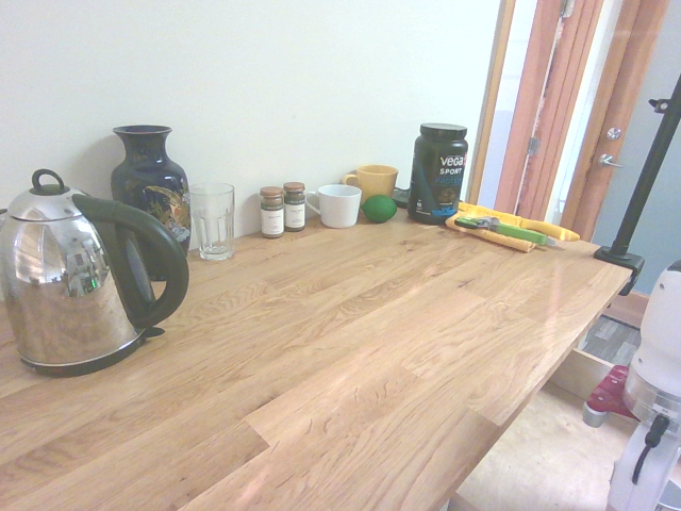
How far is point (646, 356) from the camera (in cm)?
42.5
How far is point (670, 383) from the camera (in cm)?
40.4
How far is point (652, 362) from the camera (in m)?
0.418
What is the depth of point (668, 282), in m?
0.395
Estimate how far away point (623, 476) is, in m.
0.408
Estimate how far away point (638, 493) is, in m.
0.399
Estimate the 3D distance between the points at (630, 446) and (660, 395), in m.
0.059
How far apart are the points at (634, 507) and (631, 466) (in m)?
0.040
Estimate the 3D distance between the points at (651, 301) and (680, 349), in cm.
5.1
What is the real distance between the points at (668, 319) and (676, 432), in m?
0.118
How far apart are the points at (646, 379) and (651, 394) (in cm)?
1.5
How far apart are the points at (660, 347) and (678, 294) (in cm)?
5.7
